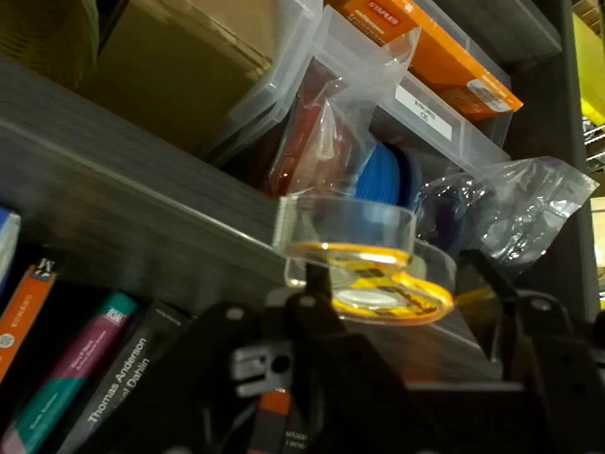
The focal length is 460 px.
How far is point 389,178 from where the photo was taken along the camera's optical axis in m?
0.462

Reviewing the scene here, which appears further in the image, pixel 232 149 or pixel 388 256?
pixel 232 149

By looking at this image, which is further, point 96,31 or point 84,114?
point 96,31

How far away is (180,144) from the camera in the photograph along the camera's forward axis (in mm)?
400

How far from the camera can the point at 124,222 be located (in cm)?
22.1

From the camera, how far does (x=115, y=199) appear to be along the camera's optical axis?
0.199 m

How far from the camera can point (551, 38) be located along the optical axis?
52.1cm

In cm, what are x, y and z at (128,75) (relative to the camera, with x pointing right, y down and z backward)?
(-12.8, -11.1, -34.3)

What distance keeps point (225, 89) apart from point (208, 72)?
0.018m

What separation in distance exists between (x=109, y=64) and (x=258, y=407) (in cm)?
29.6

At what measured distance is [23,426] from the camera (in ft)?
0.970

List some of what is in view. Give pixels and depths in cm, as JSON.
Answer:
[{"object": "basket", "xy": [36, 31], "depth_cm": 38.3}, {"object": "cardboard box", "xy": [180, 70], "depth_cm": 33.6}]

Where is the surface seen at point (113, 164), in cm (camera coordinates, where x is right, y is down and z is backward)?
(-7.3, -2.4, -18.1)

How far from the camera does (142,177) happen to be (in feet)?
0.612

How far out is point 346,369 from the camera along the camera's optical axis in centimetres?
9.0

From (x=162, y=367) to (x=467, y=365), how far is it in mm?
281

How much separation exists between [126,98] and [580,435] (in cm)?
36.5

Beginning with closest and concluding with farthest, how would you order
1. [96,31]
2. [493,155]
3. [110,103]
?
[96,31]
[110,103]
[493,155]
